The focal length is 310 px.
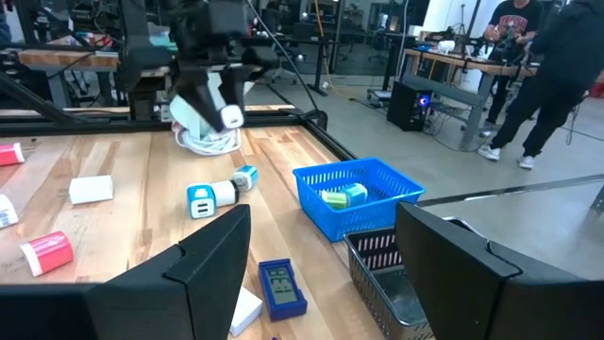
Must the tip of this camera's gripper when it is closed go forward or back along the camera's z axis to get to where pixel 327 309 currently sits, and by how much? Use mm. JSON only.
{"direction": "forward", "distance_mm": 197}

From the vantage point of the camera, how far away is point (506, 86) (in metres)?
3.33

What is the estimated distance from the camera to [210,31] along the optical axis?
33.5 cm

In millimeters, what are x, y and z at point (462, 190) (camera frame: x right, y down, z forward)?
(1298, 164, 2448)

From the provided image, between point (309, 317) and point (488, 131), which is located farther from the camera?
point (488, 131)

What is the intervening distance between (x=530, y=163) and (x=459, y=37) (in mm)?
1447

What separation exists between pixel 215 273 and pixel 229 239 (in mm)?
12

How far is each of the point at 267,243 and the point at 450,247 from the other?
12.76 inches

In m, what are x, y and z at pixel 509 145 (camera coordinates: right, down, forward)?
(2.340, -0.267, 3.421)

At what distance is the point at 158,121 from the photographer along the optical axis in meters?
0.67

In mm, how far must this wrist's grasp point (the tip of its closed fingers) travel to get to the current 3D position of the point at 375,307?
213

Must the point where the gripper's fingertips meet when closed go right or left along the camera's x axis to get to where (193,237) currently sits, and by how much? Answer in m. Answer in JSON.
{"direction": "left", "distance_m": 0.038}

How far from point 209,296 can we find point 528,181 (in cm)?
330.0

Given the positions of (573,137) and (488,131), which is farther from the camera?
(573,137)

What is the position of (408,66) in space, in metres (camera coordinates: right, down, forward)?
(1.281, -1.229, 3.651)

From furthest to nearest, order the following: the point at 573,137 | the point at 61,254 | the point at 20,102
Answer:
the point at 573,137
the point at 20,102
the point at 61,254

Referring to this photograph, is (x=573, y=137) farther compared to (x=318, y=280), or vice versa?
(x=573, y=137)

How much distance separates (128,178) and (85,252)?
17.1 cm

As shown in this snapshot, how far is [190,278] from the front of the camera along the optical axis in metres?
0.06

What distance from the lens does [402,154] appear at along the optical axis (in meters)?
3.01

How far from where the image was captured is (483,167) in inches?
112.94

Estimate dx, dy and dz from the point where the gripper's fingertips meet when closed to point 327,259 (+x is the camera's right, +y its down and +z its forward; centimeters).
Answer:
(2.2, 8.8, 25.8)

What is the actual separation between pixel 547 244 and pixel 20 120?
2526mm

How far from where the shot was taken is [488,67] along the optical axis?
8.882 ft

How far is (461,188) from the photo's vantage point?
2.46m

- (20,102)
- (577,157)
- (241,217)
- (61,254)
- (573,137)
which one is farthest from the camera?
(573,137)

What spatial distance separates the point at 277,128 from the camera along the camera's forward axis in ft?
2.49
